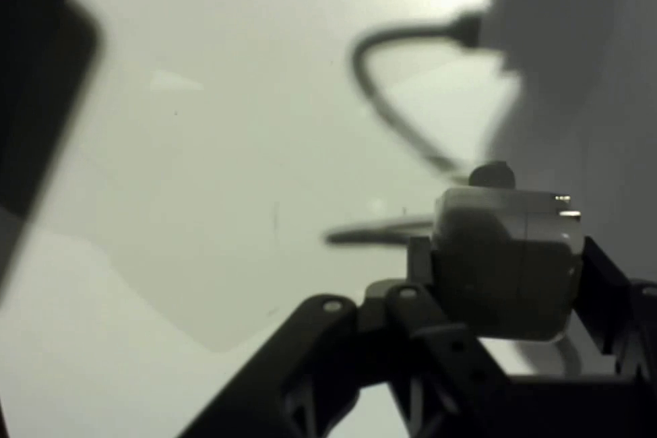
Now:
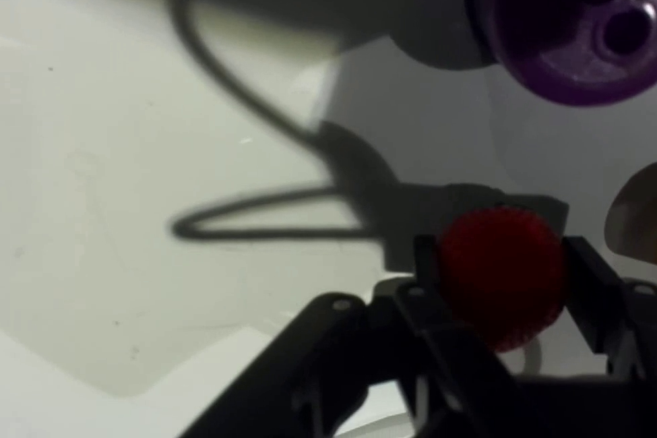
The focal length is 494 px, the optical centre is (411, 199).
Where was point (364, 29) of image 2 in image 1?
out of view
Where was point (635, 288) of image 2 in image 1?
on the gripper
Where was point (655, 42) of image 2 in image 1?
out of view
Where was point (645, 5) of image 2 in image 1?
out of view
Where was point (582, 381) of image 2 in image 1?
on the gripper
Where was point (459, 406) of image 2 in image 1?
on the gripper
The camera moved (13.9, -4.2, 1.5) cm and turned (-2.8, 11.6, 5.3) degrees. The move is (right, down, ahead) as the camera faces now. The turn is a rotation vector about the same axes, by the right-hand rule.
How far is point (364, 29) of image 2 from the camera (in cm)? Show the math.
In image 1: out of view, so can't triangulate
Estimated depth ≈ 15.5 cm
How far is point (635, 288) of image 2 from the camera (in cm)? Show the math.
In image 1: it moves with the camera, so can't triangulate
Estimated depth ≈ 12.7 cm
